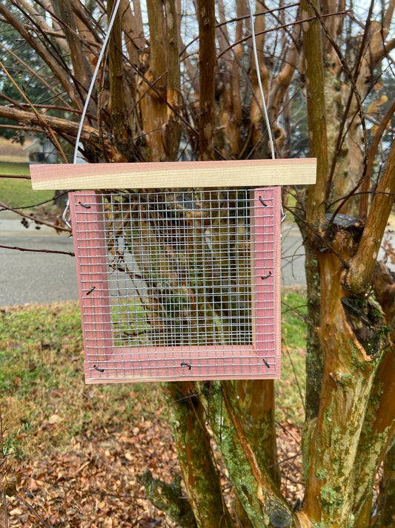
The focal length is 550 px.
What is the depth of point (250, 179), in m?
0.425
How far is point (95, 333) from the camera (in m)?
0.483
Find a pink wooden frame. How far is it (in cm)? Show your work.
Pixel: (178, 356)
Edges: (80, 303), (279, 312)
Apparent span = √((279 - 80)² + (312 - 303)²) = 199 px
True span ≈ 17.5 cm
Depth = focal length · true span / apparent span = 550 · 17.5 / 199 = 48.4 cm
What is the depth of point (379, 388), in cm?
59.3
